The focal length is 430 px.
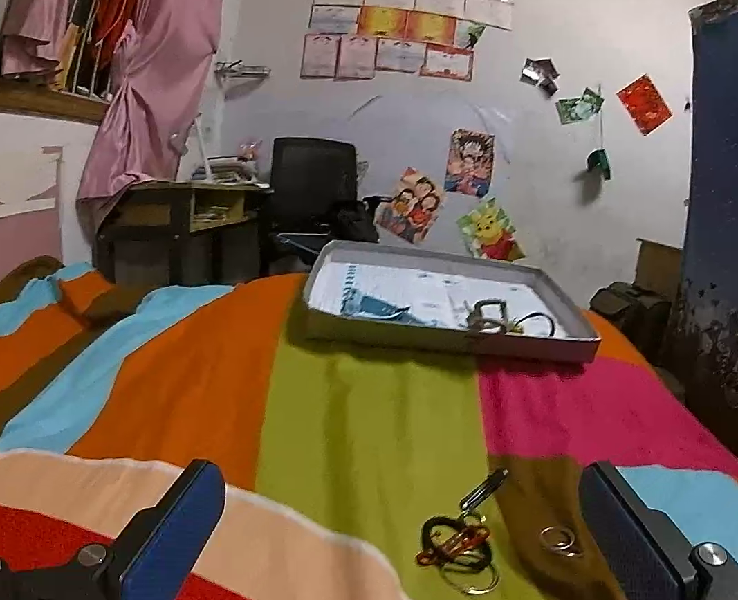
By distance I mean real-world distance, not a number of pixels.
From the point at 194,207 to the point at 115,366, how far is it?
3.289 feet

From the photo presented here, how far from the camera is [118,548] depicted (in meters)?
0.06

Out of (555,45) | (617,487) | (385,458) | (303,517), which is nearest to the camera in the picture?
(617,487)

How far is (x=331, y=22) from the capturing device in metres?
2.10

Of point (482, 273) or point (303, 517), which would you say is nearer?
point (303, 517)

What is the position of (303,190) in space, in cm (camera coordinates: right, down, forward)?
(-32.7, -54.1, 204.6)

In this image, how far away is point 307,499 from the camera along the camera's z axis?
278 mm

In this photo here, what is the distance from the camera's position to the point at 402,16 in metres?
2.08

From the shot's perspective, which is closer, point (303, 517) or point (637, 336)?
point (303, 517)

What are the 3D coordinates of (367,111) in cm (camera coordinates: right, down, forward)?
(-2.3, -105.2, 221.9)

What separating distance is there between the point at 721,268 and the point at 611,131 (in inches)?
64.13

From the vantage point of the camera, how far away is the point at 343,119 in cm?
223.1

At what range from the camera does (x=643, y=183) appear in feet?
7.25

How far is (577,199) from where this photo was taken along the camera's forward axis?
2264 mm

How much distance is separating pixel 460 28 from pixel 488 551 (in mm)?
2574

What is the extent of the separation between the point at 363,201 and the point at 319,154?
1.419 feet

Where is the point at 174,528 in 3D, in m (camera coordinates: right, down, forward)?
(-0.044, 0.048, 0.077)

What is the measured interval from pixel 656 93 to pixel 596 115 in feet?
1.78

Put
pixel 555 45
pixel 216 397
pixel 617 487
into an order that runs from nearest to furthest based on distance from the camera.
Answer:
pixel 617 487 → pixel 216 397 → pixel 555 45

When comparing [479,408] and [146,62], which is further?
[146,62]

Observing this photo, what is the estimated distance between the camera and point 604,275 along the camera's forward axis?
2.35 m

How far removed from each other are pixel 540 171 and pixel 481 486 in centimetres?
229.1

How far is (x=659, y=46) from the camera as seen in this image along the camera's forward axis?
6.544 feet
